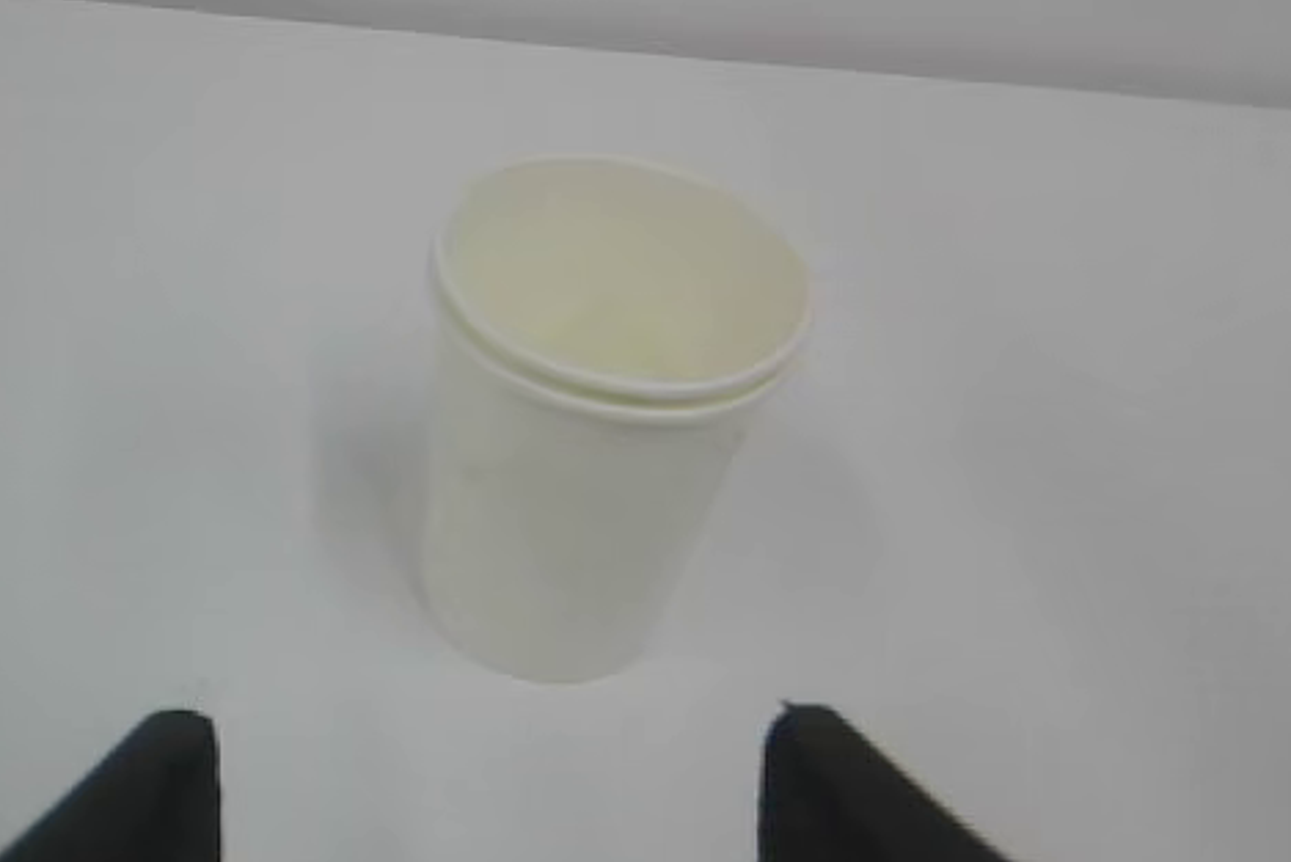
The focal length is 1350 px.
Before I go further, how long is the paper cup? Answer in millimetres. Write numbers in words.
one hundred one millimetres

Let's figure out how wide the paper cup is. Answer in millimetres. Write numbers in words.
fifty-seven millimetres

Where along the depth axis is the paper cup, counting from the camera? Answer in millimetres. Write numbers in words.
two hundred twenty-two millimetres

